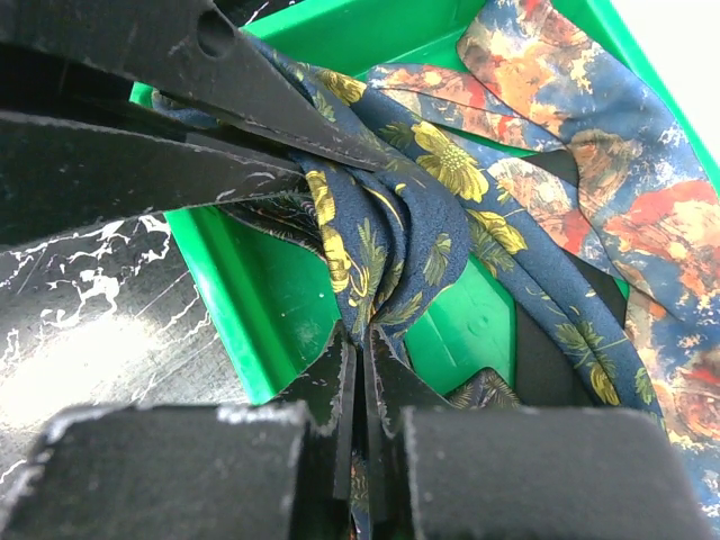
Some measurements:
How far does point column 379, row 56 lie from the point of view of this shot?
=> 26.7 centimetres.
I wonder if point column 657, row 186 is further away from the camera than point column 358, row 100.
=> Yes.
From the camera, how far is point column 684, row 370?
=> 23.2 centimetres.
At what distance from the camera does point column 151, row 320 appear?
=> 25.2 centimetres.
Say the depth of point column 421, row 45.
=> 27.4 centimetres.
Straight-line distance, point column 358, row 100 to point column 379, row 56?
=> 10.2 centimetres.
